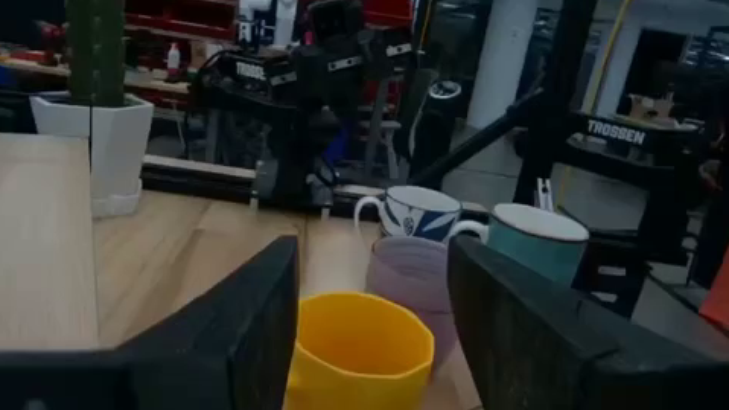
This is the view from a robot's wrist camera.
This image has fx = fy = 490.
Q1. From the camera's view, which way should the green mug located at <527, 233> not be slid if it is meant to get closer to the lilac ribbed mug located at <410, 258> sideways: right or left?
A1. Right.

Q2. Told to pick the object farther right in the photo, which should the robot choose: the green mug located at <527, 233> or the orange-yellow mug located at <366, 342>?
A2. The green mug.

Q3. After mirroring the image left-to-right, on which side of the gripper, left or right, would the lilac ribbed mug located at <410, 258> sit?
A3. Left.

